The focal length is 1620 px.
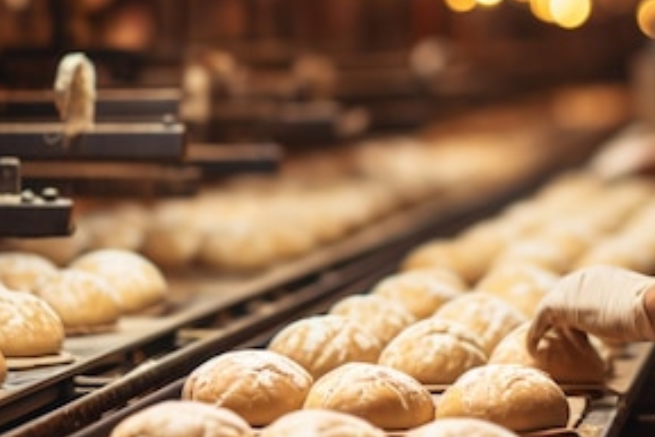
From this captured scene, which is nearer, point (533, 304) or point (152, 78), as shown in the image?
point (533, 304)

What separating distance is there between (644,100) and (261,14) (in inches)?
66.4

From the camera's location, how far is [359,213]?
584cm

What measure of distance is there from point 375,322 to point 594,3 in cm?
1307

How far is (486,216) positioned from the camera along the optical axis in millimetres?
6486

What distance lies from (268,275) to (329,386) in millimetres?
1924

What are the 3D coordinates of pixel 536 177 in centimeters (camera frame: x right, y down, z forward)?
(107, -21, 830)

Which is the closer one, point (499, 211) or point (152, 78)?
point (152, 78)

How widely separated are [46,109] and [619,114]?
11.7 metres

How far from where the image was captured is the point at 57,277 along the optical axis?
3563 mm

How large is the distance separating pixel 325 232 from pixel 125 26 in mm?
1856

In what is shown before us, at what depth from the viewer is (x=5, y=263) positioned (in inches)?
148

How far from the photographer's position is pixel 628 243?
4627mm

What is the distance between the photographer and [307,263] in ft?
15.3

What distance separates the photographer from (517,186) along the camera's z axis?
7.70 meters

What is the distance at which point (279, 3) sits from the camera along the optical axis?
23.0 ft

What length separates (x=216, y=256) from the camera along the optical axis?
15.4ft

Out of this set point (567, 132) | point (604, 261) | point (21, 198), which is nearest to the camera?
point (21, 198)

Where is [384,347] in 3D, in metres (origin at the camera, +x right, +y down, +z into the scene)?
(0.11, 0.25, 3.17)

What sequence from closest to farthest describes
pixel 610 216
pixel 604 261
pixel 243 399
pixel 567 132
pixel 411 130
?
pixel 243 399 < pixel 604 261 < pixel 610 216 < pixel 411 130 < pixel 567 132

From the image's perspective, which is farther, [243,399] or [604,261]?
[604,261]

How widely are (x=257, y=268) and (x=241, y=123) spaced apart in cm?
63

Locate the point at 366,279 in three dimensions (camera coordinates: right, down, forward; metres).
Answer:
(0.11, 0.17, 4.50)
